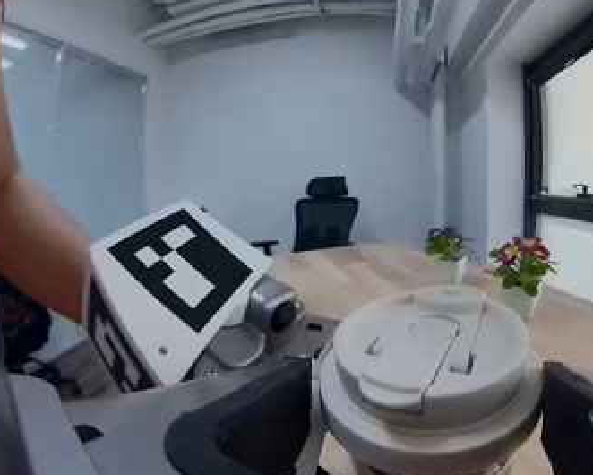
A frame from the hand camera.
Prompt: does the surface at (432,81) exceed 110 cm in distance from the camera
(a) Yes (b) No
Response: a

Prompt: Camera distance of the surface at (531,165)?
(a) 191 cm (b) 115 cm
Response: b

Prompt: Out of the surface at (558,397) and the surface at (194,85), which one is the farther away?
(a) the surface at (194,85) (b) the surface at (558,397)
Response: a

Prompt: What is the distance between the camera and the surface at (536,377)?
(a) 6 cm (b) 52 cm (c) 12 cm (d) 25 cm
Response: a

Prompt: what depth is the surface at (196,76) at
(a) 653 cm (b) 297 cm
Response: b

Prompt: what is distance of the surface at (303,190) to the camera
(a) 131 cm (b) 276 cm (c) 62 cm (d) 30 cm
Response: b

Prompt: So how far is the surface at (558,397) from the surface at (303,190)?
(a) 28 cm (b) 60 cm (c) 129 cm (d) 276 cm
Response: d

